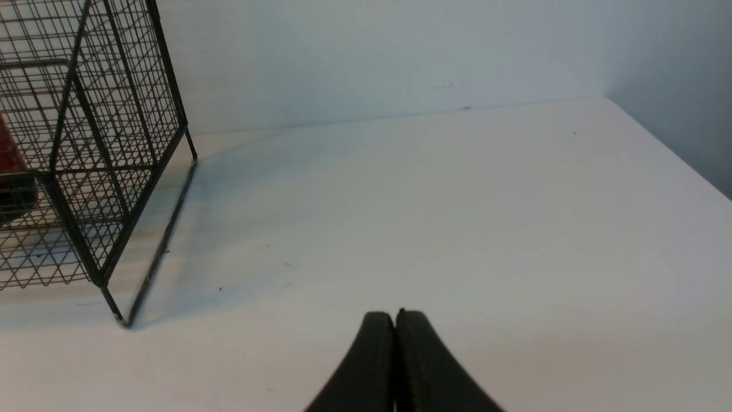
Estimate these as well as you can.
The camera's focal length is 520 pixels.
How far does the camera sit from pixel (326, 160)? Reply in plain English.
About 52.0cm.
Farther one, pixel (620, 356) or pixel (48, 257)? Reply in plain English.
My answer is pixel (48, 257).
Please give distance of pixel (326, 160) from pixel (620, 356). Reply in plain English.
It comes to 32.0cm.
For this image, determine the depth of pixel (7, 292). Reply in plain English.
The camera is 38.8cm from pixel (7, 292).
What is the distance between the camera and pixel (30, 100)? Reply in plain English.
Maybe 53.2cm.
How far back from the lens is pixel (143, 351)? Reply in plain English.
Somewhere near 33.5cm.
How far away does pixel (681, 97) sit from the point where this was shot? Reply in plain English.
Close to 62.6cm.
